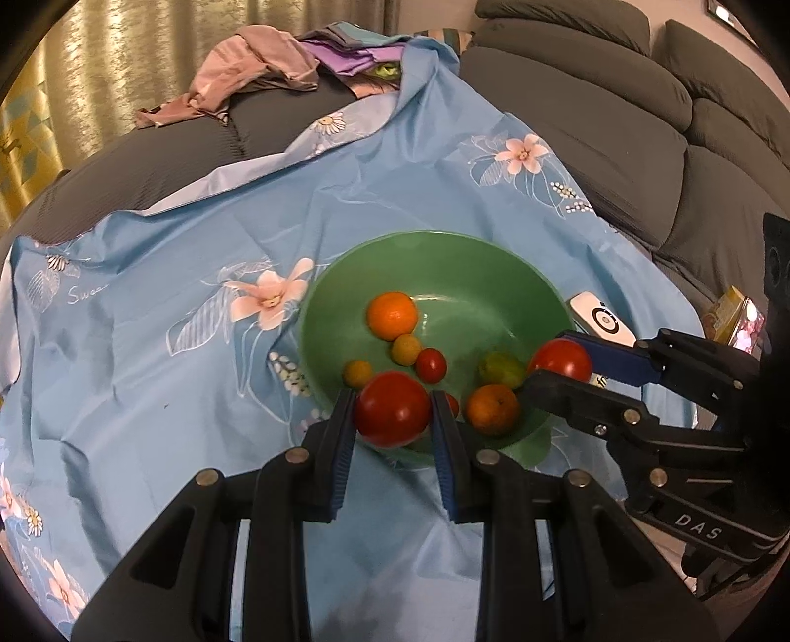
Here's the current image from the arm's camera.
1. will need to grip the large orange at 390,313, how wide is it
Roughly is fine.
It measures about 45 mm.
2. Find the depth of the green bowl at 481,300. Roughly is fine.
The green bowl at 481,300 sits about 296 mm away.
